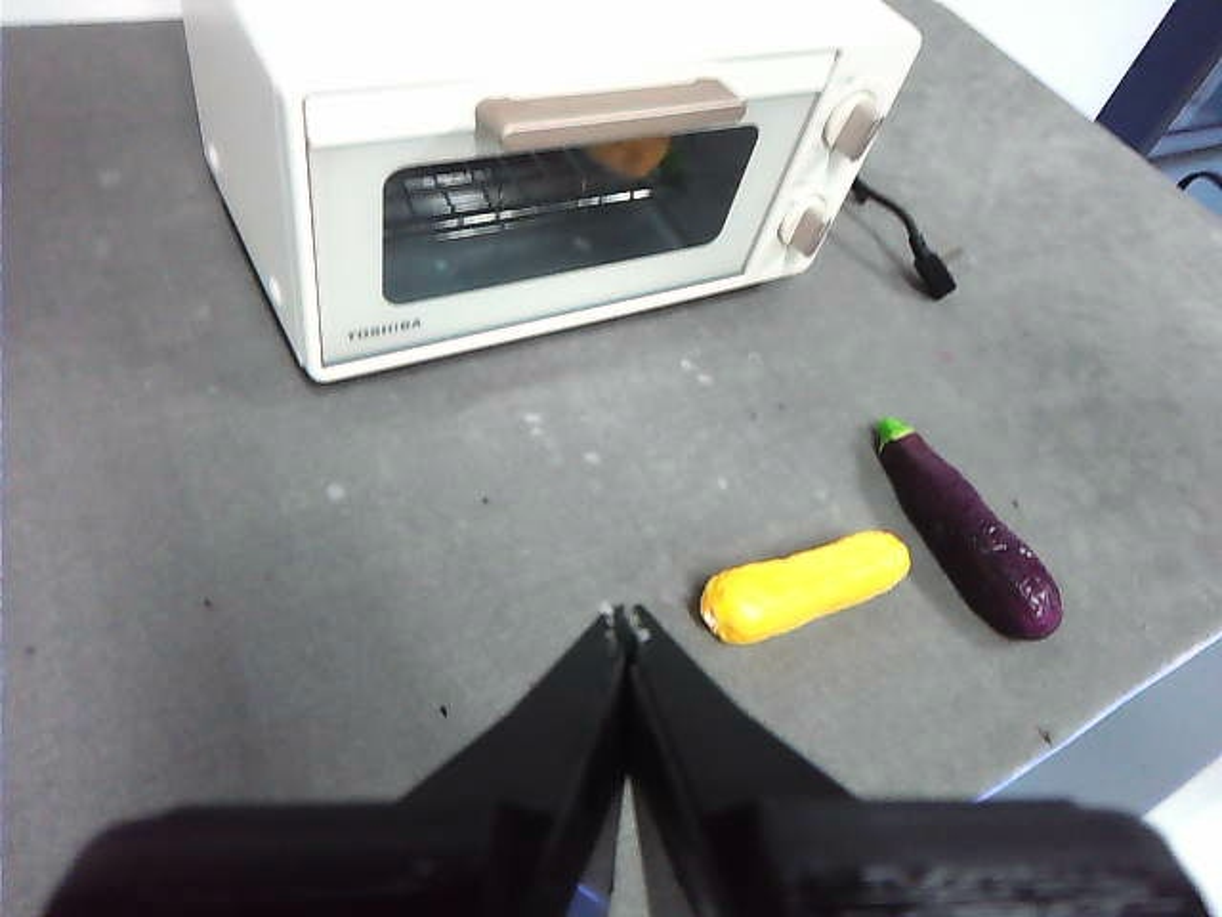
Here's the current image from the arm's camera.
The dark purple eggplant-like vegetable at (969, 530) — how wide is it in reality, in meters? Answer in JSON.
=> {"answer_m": 0.043}
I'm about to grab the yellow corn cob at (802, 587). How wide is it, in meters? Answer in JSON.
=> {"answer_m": 0.036}
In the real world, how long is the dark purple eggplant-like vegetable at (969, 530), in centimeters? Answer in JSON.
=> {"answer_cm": 15.7}
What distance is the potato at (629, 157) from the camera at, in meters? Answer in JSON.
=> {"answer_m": 0.468}
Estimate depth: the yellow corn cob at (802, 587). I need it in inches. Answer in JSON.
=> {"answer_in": 17.8}
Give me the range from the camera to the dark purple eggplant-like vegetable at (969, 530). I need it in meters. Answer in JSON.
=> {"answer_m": 0.512}
